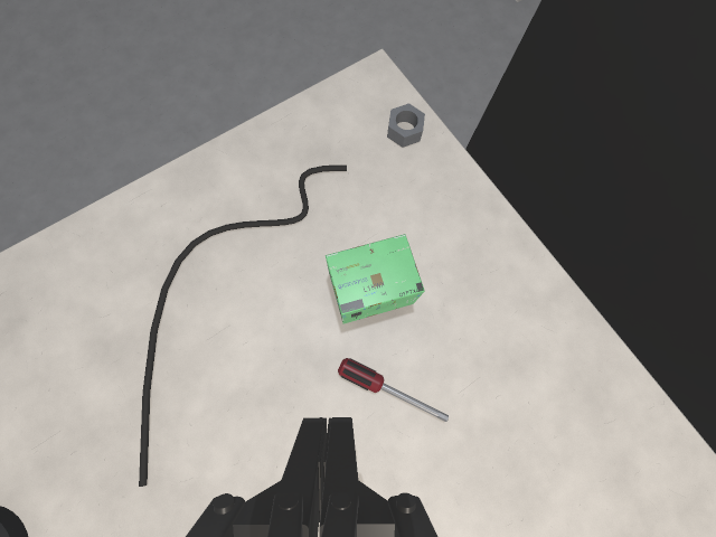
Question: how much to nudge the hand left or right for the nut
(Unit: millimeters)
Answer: 69 mm right

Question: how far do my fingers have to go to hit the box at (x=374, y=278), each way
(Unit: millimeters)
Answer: 25 mm right; 10 mm up; 211 mm forward

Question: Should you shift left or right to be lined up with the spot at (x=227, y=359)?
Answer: Left

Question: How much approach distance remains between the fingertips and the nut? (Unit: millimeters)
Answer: Around 354 mm

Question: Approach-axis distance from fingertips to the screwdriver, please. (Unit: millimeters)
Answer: Around 214 mm

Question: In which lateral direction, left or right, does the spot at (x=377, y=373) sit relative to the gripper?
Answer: Right

